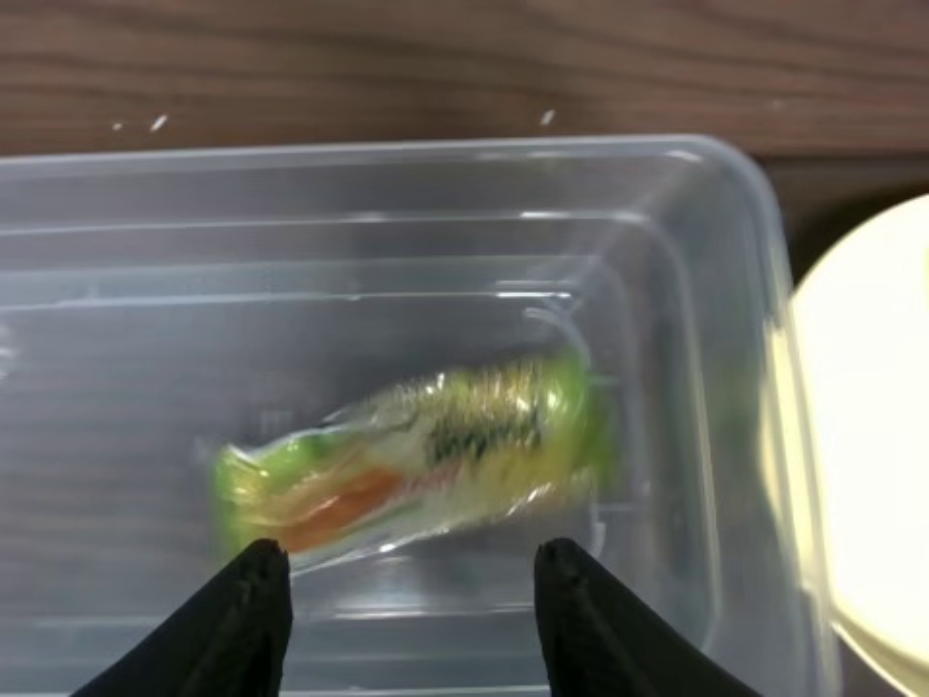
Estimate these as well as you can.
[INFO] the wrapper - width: 5.4 cm
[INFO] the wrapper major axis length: 14.0 cm
